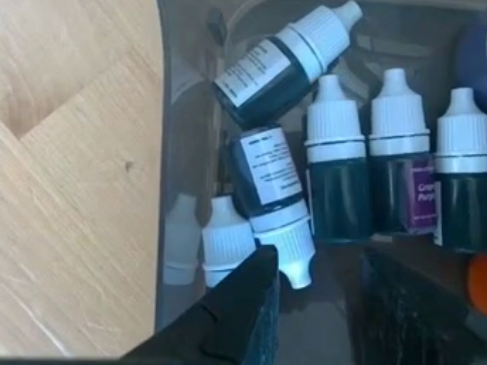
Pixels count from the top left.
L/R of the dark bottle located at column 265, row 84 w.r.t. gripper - Left
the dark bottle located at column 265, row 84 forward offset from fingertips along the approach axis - 1.3 in
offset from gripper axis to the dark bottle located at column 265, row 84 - 0.6 in to the left; 1.6 in up
